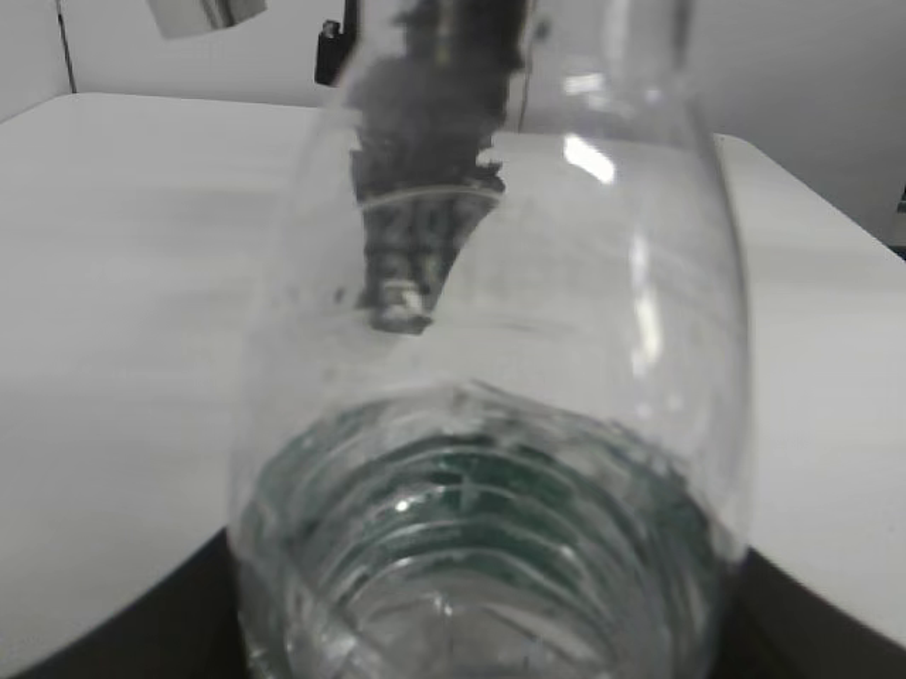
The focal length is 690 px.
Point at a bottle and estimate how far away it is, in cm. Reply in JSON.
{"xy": [435, 375], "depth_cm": 28.0}
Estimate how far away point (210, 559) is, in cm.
8.8
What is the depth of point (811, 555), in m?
0.21
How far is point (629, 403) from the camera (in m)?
0.28
